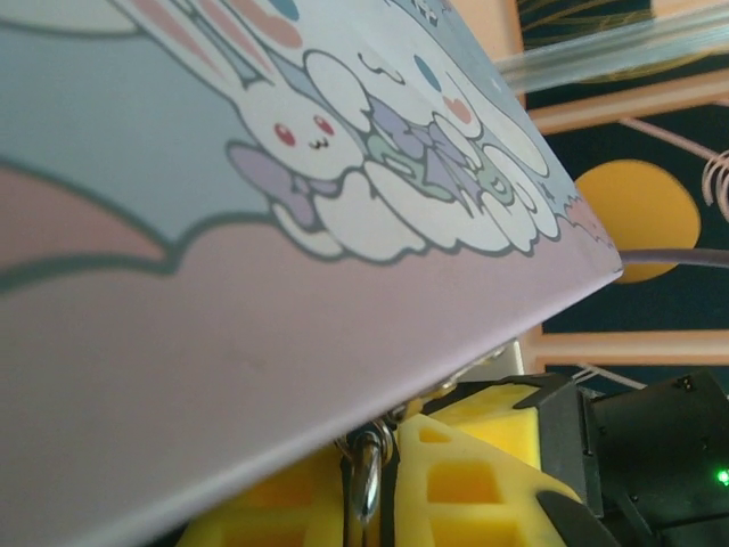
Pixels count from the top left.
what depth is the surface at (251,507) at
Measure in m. The camera is 0.060m from the surface at (251,507).
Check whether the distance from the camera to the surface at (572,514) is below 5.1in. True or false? True.
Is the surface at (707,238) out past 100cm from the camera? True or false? False.
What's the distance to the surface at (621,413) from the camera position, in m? It's 0.204m away.
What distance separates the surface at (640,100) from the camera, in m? Around 0.643m.
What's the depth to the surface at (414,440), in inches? I'd say 3.1in.
